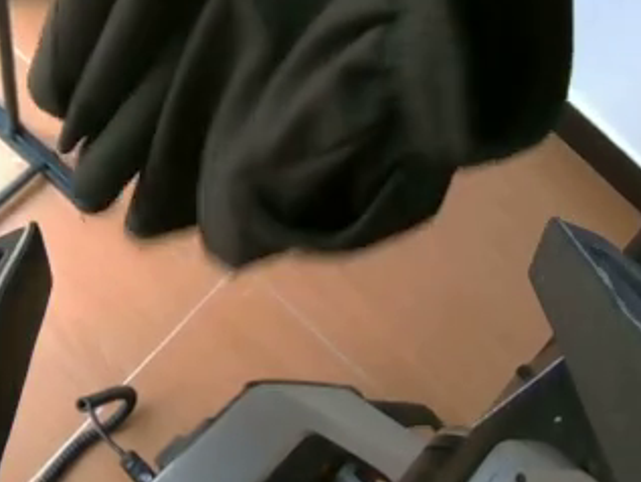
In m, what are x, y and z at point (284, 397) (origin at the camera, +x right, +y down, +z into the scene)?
(-0.052, 0.220, 0.920)

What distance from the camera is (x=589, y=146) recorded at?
1.66 m

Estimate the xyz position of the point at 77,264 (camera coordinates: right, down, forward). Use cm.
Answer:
(-44.2, 4.2, 116.7)

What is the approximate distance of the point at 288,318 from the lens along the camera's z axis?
1.28 m

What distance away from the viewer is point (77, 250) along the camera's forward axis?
3.856ft

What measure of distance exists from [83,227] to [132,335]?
0.719 ft

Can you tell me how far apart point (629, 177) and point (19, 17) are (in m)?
1.40

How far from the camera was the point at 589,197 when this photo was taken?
1696 mm

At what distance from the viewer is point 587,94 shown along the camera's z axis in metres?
1.59

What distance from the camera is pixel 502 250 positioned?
1.53 metres

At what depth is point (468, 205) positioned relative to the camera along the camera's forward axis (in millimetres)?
1539

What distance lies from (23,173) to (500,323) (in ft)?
3.33

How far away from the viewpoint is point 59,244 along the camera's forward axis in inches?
45.57

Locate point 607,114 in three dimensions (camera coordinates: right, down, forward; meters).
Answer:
(0.649, -0.286, 1.598)

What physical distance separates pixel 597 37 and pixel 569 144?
0.929 feet

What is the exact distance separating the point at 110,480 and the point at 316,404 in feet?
1.23

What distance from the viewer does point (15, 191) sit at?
1.15m
